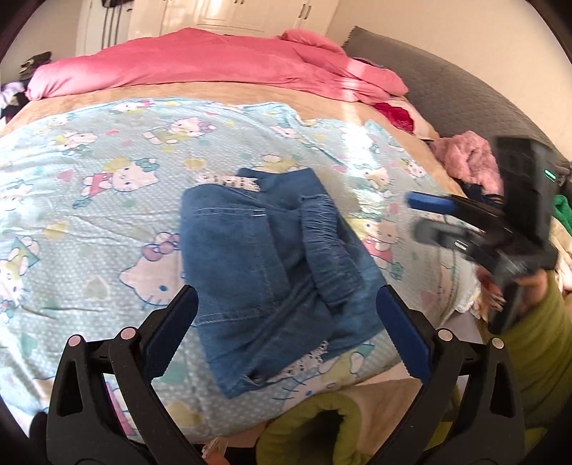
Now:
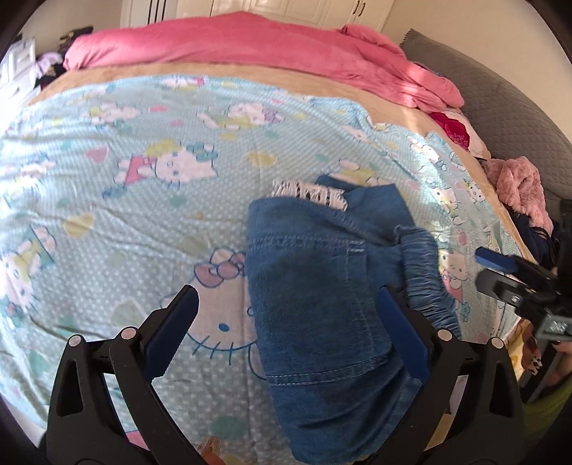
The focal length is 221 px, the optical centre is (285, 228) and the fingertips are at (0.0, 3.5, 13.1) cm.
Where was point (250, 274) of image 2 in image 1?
[181, 248]
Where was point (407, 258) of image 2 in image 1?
[304, 216]
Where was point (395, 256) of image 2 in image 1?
[294, 216]
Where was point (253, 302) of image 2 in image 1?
[184, 267]
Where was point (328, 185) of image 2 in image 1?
[244, 176]
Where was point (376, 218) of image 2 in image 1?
[289, 196]
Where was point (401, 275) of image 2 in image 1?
[299, 229]
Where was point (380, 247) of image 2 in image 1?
[281, 212]
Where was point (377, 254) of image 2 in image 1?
[278, 217]
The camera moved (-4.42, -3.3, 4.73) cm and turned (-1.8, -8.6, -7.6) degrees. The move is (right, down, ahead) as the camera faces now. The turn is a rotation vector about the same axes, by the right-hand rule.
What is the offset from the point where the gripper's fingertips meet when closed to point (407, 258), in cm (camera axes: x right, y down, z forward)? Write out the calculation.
In image 1: (304, 216)
Lens distortion: too large to triangulate
Depth by eye ~ 14.7 cm
Right of the camera ~ 9.2 cm
Down from the camera ~ 2.3 cm
Offset = (right, down, depth) - fingertips = (9.2, 2.3, 14.7) - (0.0, 3.5, 13.1) = (9.2, -1.2, 1.6) cm
Between the fingers? no
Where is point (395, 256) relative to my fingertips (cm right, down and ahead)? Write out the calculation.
In image 1: (294, 216)
Lens distortion: too large to triangulate
Depth by eye ~ 15.3 cm
Right of the camera ~ 8.4 cm
Down from the camera ~ 2.1 cm
Offset = (right, down, depth) - fingertips = (8.4, 2.1, 15.3) - (0.0, 3.5, 13.1) = (8.4, -1.4, 2.2) cm
Between the fingers? no
